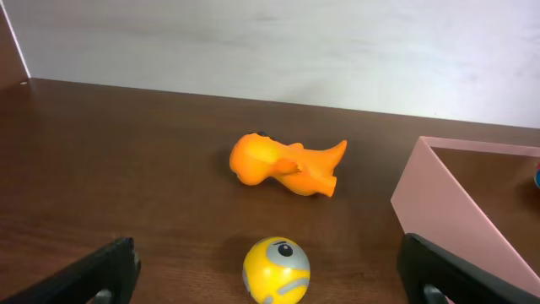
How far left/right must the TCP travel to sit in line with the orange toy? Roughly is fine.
Right 0.03 metres

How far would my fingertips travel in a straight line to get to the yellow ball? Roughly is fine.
About 0.14 metres

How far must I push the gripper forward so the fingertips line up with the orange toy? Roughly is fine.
About 0.21 metres

